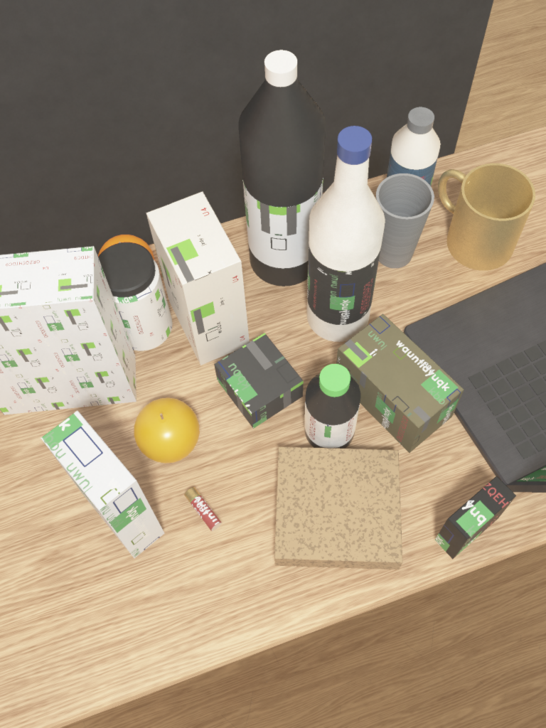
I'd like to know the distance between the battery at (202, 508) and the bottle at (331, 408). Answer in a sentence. My estimate is 17.9 centimetres.
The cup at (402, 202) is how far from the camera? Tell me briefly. About 95.9 centimetres.
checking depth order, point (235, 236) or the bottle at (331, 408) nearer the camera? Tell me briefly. Going with the bottle at (331, 408).
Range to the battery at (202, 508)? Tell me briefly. Close to 84.6 centimetres.
